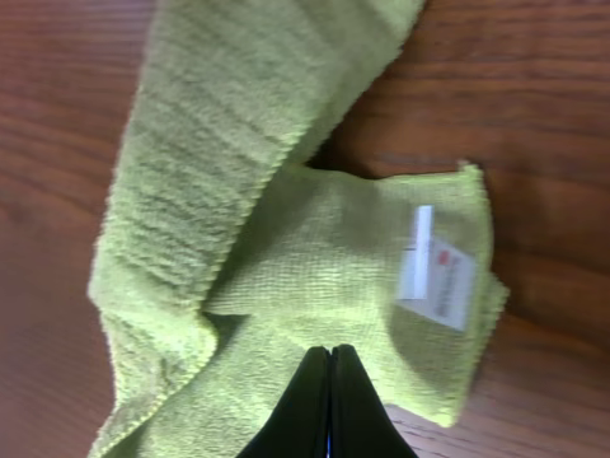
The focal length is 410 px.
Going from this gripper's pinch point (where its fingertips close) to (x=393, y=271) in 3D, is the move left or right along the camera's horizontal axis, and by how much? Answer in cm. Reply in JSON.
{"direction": "right", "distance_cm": 2.1}

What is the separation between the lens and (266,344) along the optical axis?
149 mm

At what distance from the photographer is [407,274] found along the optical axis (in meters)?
0.120

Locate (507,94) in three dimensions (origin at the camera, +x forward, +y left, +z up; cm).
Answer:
(13.3, -6.8, 4.5)

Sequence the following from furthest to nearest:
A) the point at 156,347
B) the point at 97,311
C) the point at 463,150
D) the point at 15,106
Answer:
the point at 15,106, the point at 97,311, the point at 156,347, the point at 463,150

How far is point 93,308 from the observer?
0.672ft

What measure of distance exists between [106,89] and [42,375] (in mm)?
150

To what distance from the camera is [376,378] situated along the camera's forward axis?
0.123m

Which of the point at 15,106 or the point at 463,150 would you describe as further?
the point at 15,106

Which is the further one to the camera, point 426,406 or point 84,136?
point 84,136

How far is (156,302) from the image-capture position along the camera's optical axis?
11.9 centimetres

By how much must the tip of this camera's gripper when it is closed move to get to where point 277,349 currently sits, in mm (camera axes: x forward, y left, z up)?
(53, 15, -8)

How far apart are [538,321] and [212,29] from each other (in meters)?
0.126

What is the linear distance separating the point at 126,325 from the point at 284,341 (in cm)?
7.3

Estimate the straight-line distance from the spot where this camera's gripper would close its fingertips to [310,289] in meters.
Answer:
0.033

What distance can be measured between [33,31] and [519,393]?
0.313 meters

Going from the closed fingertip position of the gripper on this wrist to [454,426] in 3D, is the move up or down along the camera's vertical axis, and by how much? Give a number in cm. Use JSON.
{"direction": "down", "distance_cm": 2.9}

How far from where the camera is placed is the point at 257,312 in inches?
5.13

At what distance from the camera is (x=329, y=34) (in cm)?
12.6

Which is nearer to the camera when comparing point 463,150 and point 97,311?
point 463,150

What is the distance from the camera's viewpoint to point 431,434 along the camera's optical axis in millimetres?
131

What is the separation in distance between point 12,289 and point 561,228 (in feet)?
0.873

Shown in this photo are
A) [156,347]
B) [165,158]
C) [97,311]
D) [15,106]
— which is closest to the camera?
[165,158]

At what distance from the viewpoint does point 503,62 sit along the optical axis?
0.440 feet

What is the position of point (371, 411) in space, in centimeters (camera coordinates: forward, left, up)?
(6.5, -1.1, -2.9)

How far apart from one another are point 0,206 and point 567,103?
0.288 metres

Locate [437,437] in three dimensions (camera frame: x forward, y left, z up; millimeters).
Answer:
(131, -43, -67)
